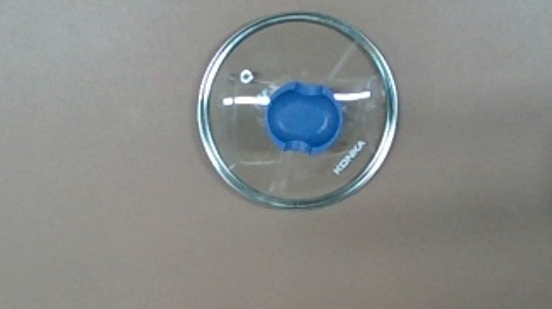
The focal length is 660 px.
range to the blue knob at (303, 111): 51.8 cm
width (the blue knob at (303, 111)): 5.9 cm
